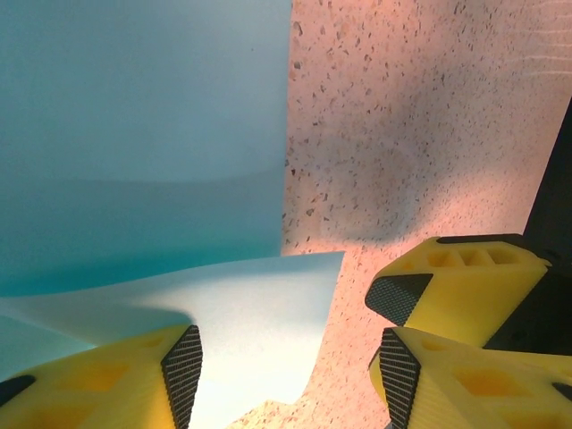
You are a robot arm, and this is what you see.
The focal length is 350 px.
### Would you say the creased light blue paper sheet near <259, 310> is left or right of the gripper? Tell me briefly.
left

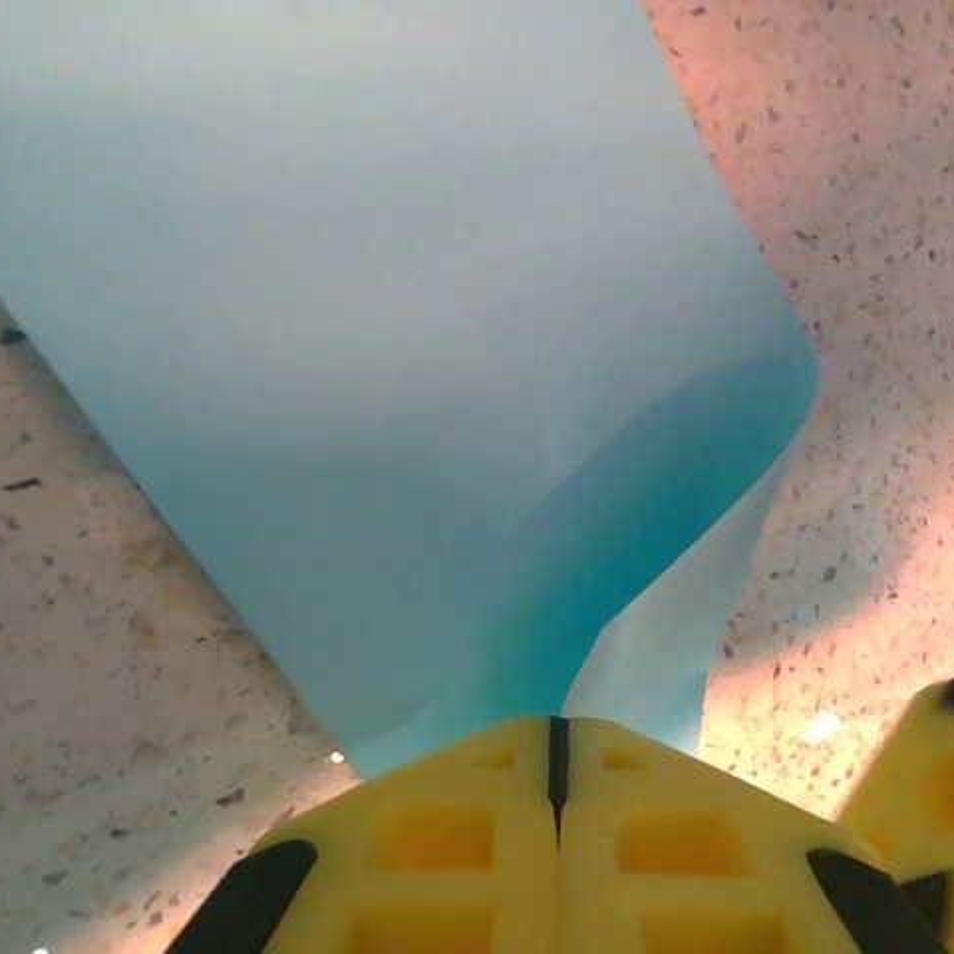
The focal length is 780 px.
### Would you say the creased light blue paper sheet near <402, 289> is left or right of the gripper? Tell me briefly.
left

